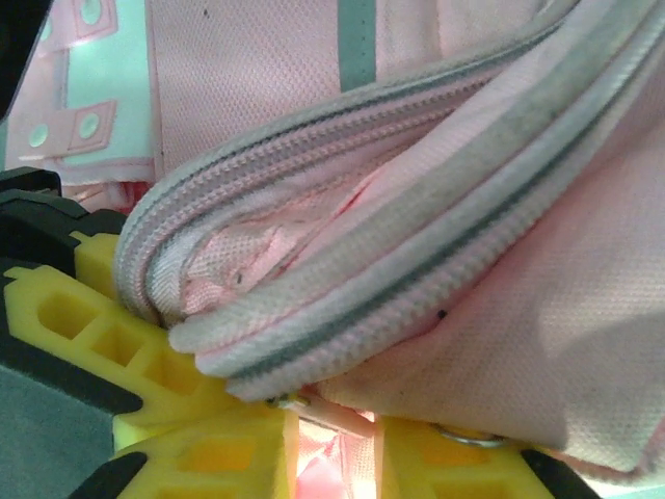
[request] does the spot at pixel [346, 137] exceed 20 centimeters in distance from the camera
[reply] no
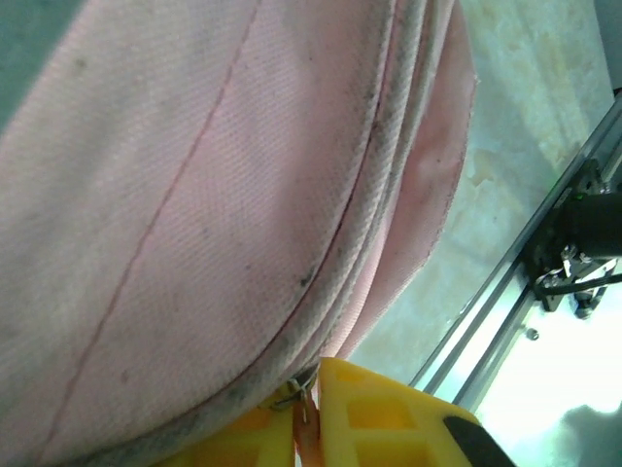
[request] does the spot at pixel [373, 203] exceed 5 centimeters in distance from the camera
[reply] yes
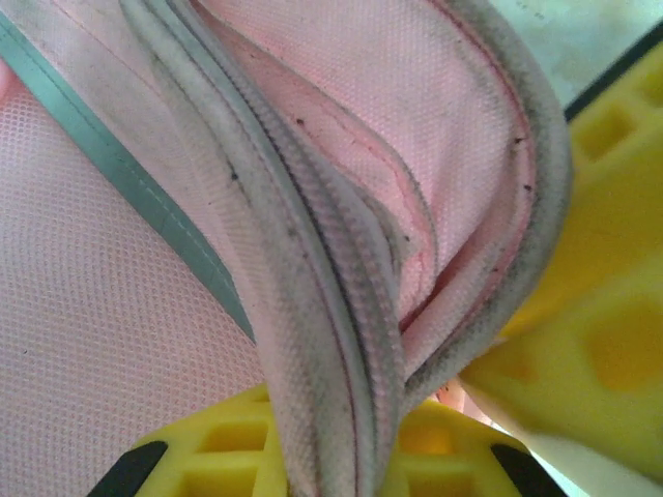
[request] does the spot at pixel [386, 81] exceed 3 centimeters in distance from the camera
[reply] yes
